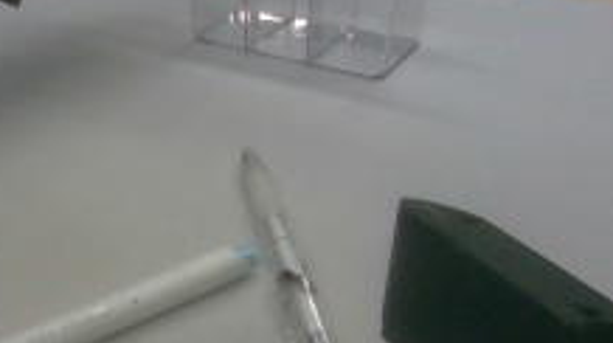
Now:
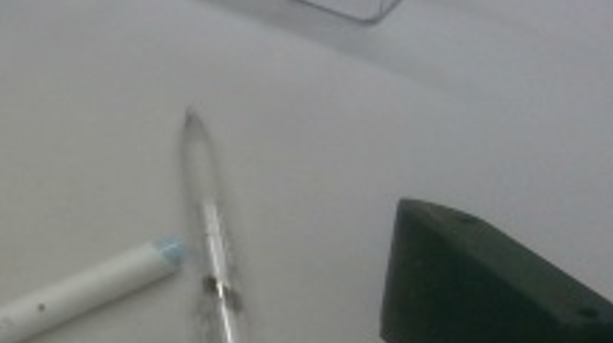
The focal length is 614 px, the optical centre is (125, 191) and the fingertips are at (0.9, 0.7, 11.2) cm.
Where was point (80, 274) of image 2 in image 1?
[166, 272]
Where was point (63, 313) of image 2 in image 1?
[155, 306]
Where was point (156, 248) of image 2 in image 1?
[233, 251]
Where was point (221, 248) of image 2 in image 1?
[291, 249]
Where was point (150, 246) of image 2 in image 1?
[227, 249]
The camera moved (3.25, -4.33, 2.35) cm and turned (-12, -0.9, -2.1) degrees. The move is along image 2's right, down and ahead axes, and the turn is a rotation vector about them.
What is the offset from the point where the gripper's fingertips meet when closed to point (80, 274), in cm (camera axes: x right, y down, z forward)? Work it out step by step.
In image 1: (166, 272)
Lens distortion: small
Without the rotation = (166, 272) rotated by (12, 0.9, 2.1) degrees = (175, 145)
Shift in y = 145 − 274 = -129 px
Pixels from centre = 145 − 191 = -46 px
Depth = (focal length × move down − pixels from centre × move ahead) / shift = (614 × (-4.33) − (-46) × 2.35) / (-129) = (-2658.62 − (-108.1)) / (-129) = -2550.52 / (-129) = 19.8 cm
Right of the camera = (x − centre x) × depth / focal length = (80 − 125) × 19.8 / 614 = -1.5 cm
Down from the camera = (y − centre y) × depth / focal length = (274 − 191) × 19.8 / 614 = 2.7 cm
From the fingertips = (right, down, depth) − fingertips = (-1.5, 2.7, 19.8) − (0.9, 0.7, 11.2) = (-2.4, 2.0, 8.6) cm
Between the fingers? no
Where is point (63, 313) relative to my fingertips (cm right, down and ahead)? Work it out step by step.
In image 1: (155, 306)
Lens distortion: small
Without the rotation = (155, 306) rotated by (12, 0.9, 2.1) degrees = (162, 177)
Shift in y = 177 − 313 = -136 px
Pixels from centre = 177 − 191 = -14 px
Depth = (focal length × move down − pixels from centre × move ahead) / shift = (614 × (-4.33) − (-14) × 2.35) / (-136) = (-2658.62 − (-32.9)) / (-136) = -2625.72 / (-136) = 19.3 cm
Right of the camera = (x − centre x) × depth / focal length = (63 − 125) × 19.3 / 614 = -1.9 cm
Down from the camera = (y − centre y) × depth / focal length = (313 − 191) × 19.3 / 614 = 3.8 cm
From the fingertips = (right, down, depth) − fingertips = (-1.9, 3.8, 19.3) − (0.9, 0.7, 11.2) = (-2.8, 3.1, 8.1) cm
Between the fingers? no
